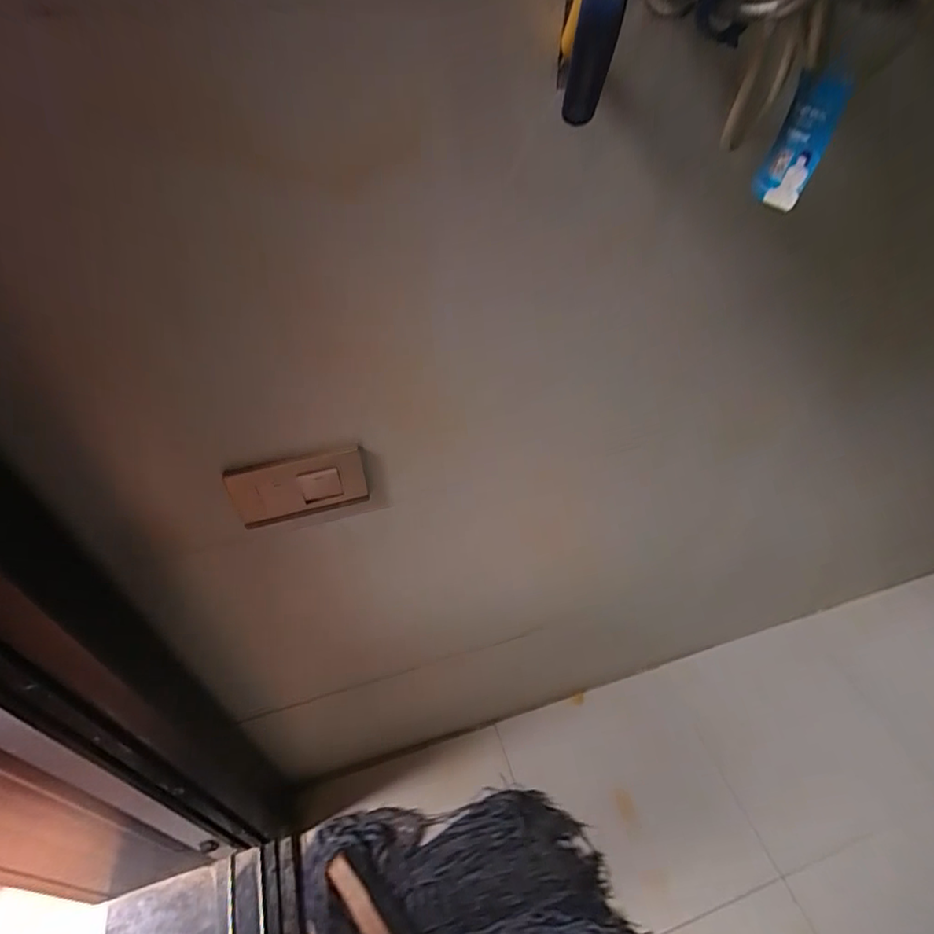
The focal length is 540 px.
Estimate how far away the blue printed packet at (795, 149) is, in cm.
31.4
